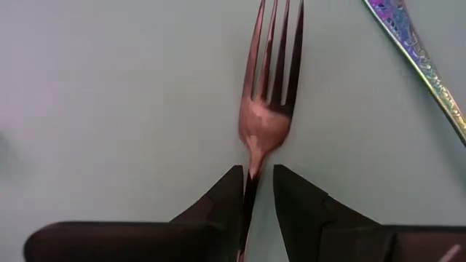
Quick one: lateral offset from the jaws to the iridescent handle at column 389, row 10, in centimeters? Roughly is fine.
6 cm to the right

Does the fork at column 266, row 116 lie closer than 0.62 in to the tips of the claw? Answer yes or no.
no

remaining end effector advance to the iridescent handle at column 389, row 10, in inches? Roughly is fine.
1 in

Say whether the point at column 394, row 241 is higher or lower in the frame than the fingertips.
lower

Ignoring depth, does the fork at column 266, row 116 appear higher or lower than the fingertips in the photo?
higher

